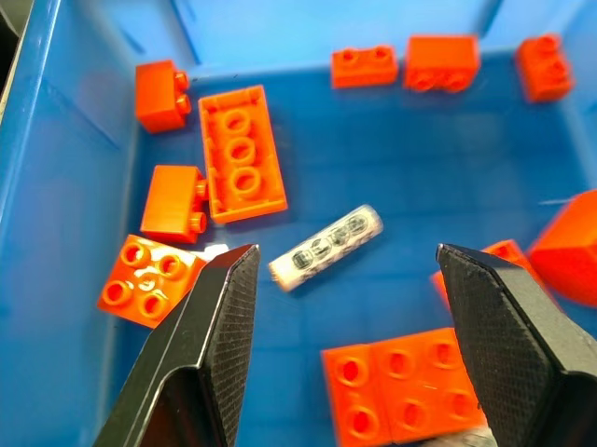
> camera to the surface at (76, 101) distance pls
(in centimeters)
15.4 centimeters
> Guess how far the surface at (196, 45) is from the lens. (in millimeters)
188 millimeters
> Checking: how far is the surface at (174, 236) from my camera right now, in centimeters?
16.1 centimeters
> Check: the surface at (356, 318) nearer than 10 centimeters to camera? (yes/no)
No
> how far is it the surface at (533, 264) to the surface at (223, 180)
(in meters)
0.137 meters
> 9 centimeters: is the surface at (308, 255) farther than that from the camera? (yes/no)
Yes
